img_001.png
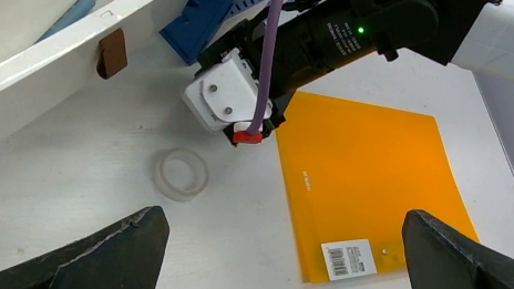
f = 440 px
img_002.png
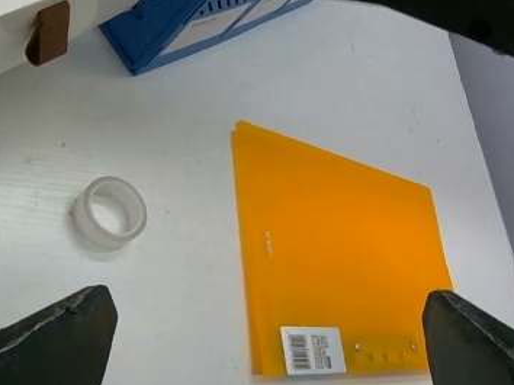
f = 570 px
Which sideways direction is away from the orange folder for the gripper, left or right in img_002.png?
left
